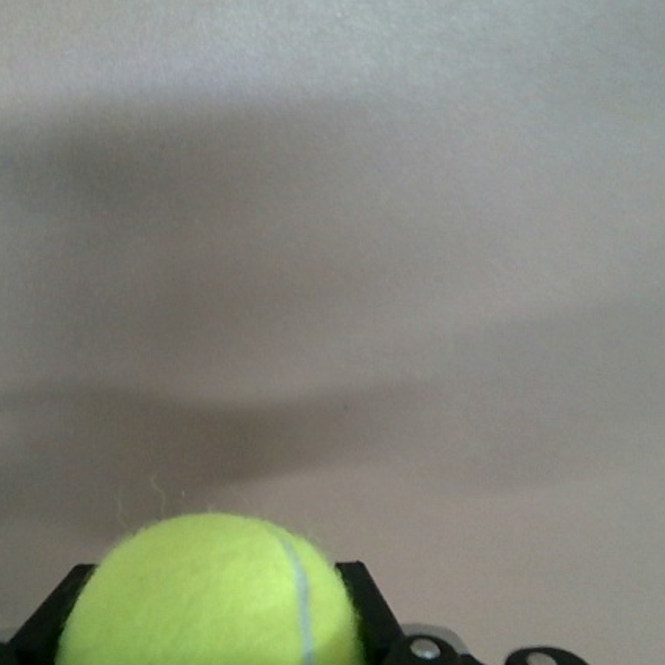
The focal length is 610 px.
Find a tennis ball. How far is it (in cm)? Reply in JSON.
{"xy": [213, 628], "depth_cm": 10.9}
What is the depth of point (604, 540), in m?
0.262
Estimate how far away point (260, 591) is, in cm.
11.5
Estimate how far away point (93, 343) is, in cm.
22.3
